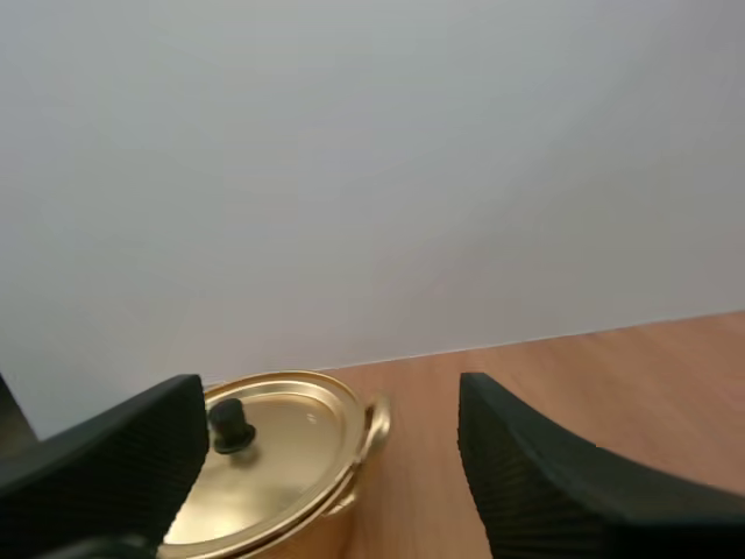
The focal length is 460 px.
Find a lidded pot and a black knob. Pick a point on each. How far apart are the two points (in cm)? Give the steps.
Lidded pot: pixel (286, 454), depth ≈ 27.5 cm
Black knob: pixel (229, 424), depth ≈ 27.3 cm
Offset across the image ≈ 3.9 cm
Depth offset = 27.5 - 27.3 = 0.2 cm
Straight-line distance = √(offset across the image² + depth offset²) = √(3.9² + 0.2²) = 3.9 cm
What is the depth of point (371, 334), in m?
0.497
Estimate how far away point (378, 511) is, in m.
0.313
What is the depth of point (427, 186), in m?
0.436
